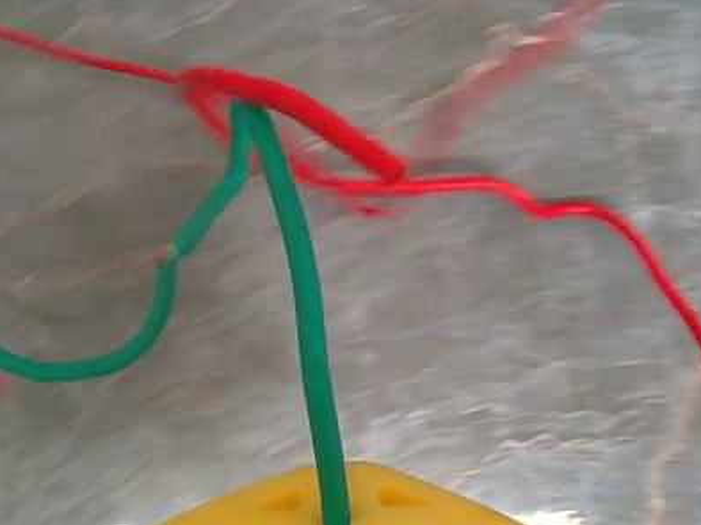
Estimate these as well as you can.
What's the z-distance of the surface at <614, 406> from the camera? 165 millimetres from the camera.
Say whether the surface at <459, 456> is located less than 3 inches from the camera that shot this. Nope
